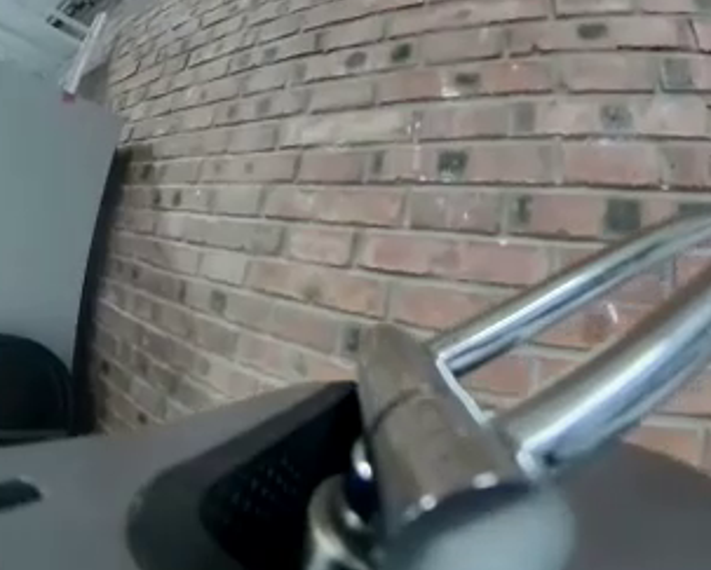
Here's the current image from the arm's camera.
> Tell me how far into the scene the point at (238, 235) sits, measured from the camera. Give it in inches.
22.2 in
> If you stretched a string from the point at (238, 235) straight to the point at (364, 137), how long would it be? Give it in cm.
26.3 cm
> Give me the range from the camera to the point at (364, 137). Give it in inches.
18.3 in
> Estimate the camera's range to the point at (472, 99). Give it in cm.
39.6 cm
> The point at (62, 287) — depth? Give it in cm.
64.8 cm
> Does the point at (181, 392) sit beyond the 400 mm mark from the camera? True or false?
true
